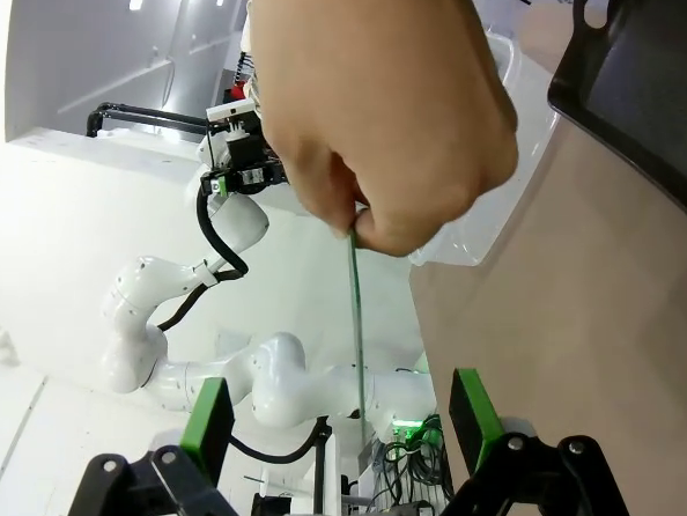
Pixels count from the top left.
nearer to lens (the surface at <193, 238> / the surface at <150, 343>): the surface at <150, 343>
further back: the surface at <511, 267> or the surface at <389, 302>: the surface at <389, 302>
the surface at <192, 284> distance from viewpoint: 79.3 centimetres
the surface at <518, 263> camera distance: 49.5 centimetres
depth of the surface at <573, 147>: 42.5 centimetres
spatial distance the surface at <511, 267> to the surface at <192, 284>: 59.2 centimetres
